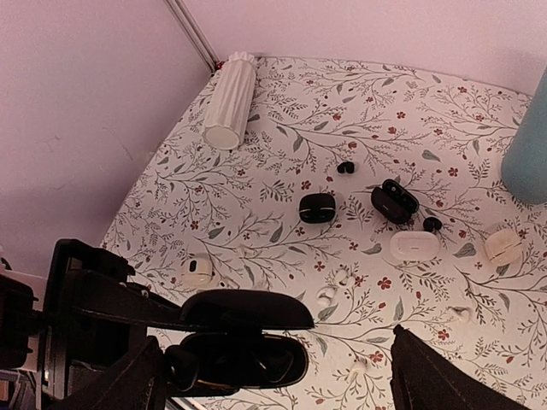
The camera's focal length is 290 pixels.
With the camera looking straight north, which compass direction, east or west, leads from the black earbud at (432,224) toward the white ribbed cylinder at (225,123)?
West.
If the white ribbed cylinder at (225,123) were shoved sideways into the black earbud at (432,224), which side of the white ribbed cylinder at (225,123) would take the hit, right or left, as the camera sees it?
Right.
